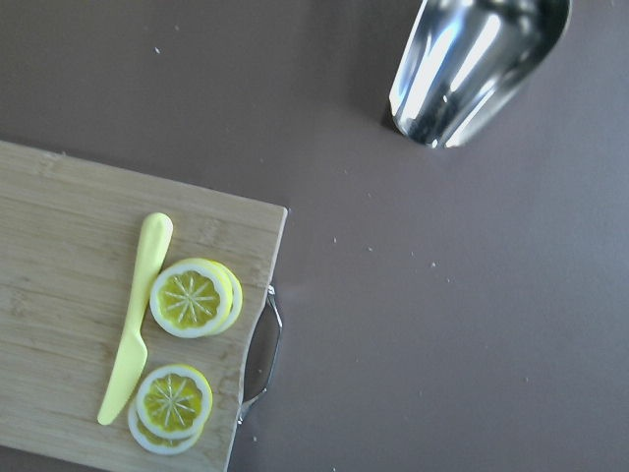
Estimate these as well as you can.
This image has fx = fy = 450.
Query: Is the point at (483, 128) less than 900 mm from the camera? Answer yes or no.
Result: yes
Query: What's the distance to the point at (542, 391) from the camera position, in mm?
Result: 371 mm
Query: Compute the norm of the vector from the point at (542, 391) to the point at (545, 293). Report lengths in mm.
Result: 81 mm
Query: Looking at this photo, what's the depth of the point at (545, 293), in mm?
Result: 365 mm
